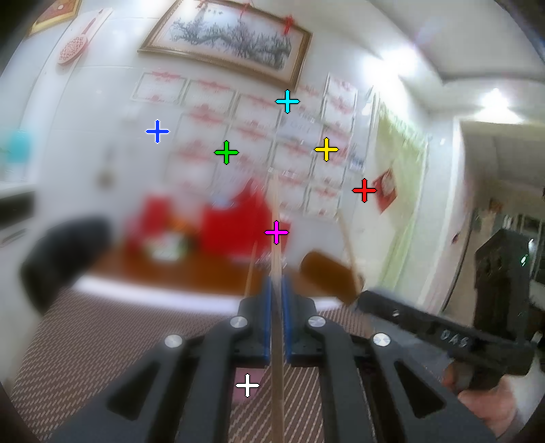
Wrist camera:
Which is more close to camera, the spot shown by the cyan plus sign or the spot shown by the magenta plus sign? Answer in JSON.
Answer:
{"result": "spot shown by the magenta plus sign"}
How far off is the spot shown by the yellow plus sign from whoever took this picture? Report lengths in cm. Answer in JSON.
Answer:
{"result_cm": 123.6}
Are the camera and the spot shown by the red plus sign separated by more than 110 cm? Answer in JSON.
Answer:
{"result": true}
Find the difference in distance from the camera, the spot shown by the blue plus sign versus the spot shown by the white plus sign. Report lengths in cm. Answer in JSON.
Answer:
{"result_cm": 60.6}
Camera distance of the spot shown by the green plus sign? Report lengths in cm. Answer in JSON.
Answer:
{"result_cm": 101.2}
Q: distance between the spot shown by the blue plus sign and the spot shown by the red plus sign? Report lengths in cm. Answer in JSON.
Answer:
{"result_cm": 141.8}
